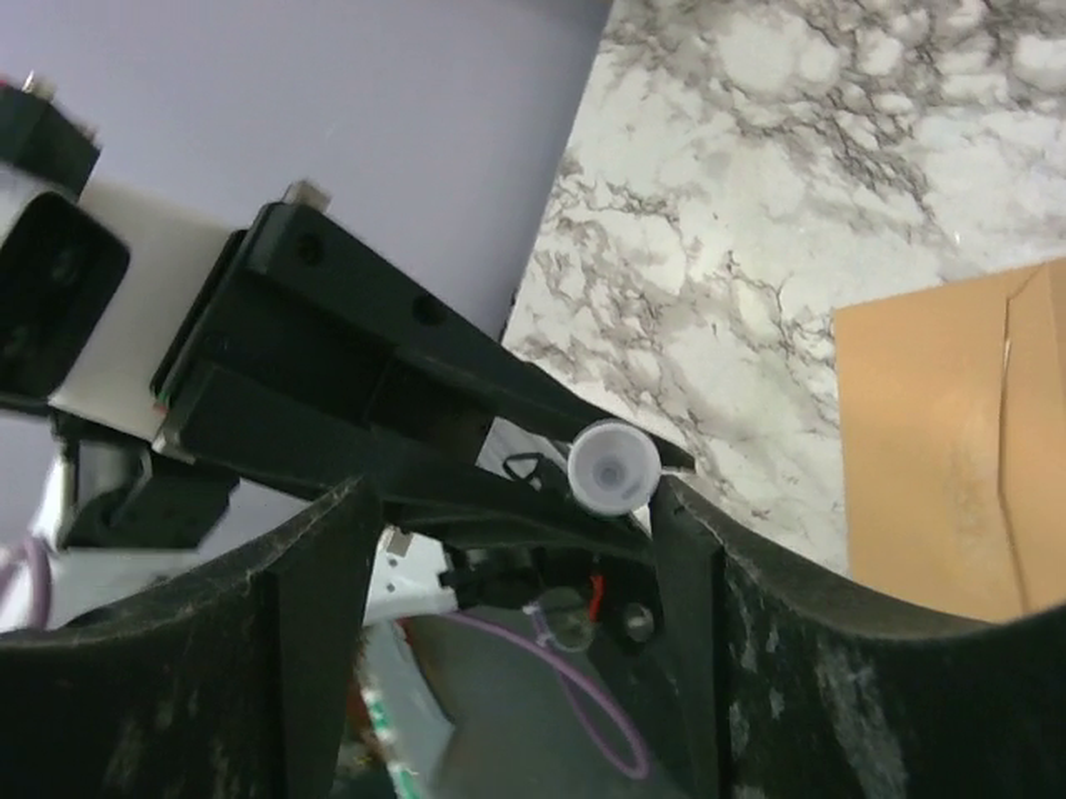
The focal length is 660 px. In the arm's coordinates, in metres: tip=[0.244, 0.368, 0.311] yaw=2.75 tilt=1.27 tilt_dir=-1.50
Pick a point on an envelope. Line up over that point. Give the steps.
Envelope: at (950, 370)
Where the gripper would land: (1033, 489)
Offset right in the picture ≈ -0.030 m
Offset up in the picture ≈ 0.064 m
Picture right, in the arm's axes = (cos(yaw), sin(yaw)) = (cos(2.75), sin(2.75)) = (-0.924, 0.382)
Picture up, in the arm's axes = (-sin(yaw), cos(yaw)) = (-0.382, -0.924)
Move = offset right × picture right + offset up × picture up = -0.030 × (-0.924, 0.382) + 0.064 × (-0.382, -0.924) = (0.003, -0.071) m
Target = tip + move = (0.244, 0.368) + (0.003, -0.071) = (0.247, 0.297) m
Distance to move = √(0.003² + (-0.071)²) = 0.071 m
Lined up already (within 0.02 m)? 0.071 ≥ 0.02, so no
